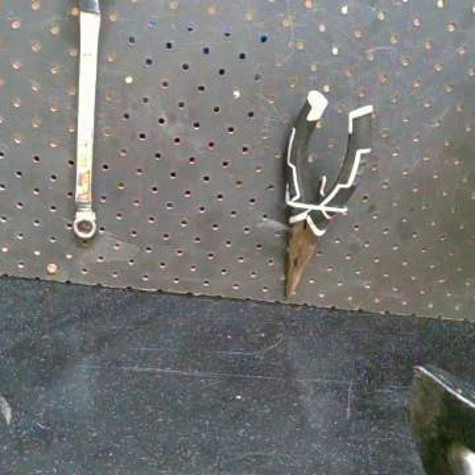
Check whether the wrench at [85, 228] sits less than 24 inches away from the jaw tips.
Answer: Yes.
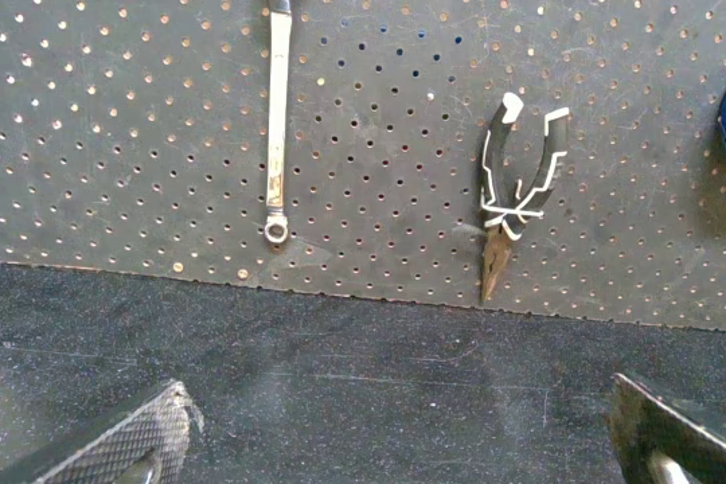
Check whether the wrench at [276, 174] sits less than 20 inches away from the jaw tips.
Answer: Yes.
